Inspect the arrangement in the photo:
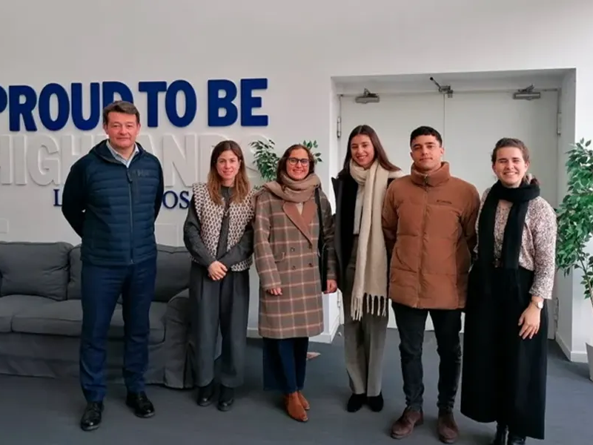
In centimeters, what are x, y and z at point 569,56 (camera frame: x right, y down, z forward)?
(182, -111, 400)

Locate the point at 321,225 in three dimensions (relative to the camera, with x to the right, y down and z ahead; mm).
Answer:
(131, 14, 3146)

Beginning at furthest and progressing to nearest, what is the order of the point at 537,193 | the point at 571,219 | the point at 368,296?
1. the point at 571,219
2. the point at 368,296
3. the point at 537,193

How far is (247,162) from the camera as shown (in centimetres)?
452

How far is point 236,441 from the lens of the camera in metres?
2.90

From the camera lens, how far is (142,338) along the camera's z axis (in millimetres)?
3238

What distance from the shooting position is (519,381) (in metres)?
2.61

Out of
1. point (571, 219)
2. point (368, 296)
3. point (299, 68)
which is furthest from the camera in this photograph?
point (299, 68)

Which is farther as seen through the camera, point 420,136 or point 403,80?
point 403,80

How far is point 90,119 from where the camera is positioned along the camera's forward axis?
15.5 ft

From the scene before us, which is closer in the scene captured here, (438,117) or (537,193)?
(537,193)

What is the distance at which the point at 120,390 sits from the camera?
11.6 feet

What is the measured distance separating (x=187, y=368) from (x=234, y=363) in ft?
1.39

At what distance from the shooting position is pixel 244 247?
3.18m

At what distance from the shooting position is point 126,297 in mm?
3161

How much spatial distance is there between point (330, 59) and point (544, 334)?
2.56 metres

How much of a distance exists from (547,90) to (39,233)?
4128mm

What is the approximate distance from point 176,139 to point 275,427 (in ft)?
8.03

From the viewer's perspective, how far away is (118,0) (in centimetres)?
461

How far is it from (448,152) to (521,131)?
54 cm

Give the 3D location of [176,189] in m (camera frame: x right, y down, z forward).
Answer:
(-0.94, -0.26, 4.66)

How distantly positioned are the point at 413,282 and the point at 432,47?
2.12 m

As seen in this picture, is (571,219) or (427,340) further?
(427,340)
